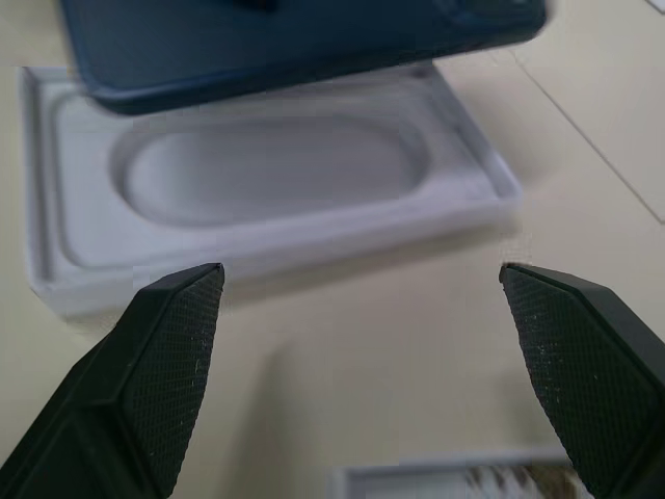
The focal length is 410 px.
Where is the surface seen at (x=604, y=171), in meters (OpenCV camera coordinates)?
(0.150, -0.042, 0.219)

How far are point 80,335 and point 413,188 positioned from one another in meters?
0.133

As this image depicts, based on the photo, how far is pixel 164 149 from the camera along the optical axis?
0.545ft

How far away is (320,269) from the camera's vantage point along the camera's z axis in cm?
15.8

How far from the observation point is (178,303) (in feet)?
0.244

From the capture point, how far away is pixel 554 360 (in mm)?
80

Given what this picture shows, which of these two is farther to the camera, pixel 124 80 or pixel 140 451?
pixel 124 80

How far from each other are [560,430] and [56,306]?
0.139 meters

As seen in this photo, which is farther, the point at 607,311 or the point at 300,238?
the point at 300,238

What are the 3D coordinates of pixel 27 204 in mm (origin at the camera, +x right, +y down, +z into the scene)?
(-104, -16, 140)

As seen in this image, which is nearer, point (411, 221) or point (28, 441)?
point (28, 441)

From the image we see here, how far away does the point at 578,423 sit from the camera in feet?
0.236

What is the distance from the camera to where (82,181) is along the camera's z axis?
15.4 cm

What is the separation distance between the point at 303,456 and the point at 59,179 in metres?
0.132

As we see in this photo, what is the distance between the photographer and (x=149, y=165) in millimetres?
163

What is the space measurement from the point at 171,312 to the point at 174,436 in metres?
0.021

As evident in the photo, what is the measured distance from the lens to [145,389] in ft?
0.203

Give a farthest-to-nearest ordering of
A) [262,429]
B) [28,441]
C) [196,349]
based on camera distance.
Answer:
[262,429]
[196,349]
[28,441]

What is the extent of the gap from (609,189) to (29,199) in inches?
10.30

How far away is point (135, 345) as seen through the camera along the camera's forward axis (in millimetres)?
63

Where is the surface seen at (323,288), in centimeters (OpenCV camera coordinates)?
(-0.1, 1.5, 15.5)

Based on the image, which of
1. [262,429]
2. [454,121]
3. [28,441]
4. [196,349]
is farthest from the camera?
[454,121]

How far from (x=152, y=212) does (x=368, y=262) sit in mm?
84
